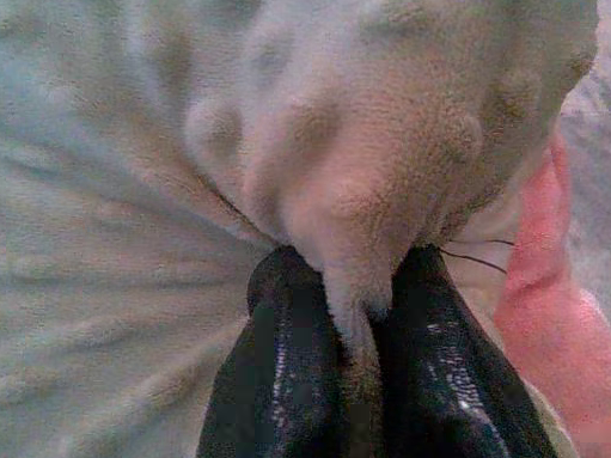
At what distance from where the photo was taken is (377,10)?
63 mm

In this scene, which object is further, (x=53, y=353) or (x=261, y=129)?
(x=53, y=353)

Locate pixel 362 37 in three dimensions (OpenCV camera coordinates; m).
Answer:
(0.008, -0.025, 0.064)

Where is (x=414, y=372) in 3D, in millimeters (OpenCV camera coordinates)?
(14, 18, 60)

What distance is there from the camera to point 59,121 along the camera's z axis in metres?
0.094

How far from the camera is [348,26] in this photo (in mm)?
65

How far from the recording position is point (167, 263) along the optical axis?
4.24 inches

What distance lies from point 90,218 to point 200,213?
0.025 m

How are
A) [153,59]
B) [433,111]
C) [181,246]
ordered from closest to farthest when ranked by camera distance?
[433,111] < [153,59] < [181,246]

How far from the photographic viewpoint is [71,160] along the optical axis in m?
0.100

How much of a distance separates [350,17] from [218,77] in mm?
28

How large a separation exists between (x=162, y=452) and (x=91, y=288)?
38 mm

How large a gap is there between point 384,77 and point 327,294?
3.0 centimetres

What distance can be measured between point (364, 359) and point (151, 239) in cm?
5.9

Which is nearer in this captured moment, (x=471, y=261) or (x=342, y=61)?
(x=342, y=61)

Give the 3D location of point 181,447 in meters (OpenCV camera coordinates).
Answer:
(-0.026, 0.046, 0.102)

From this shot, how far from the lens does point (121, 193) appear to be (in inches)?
4.00

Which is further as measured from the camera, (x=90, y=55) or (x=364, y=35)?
(x=90, y=55)

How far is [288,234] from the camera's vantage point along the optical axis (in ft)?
0.256

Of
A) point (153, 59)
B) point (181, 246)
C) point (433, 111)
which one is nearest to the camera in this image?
point (433, 111)

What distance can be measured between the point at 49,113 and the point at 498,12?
0.262 ft

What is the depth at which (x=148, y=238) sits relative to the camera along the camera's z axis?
0.106 metres

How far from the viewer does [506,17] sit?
0.066m
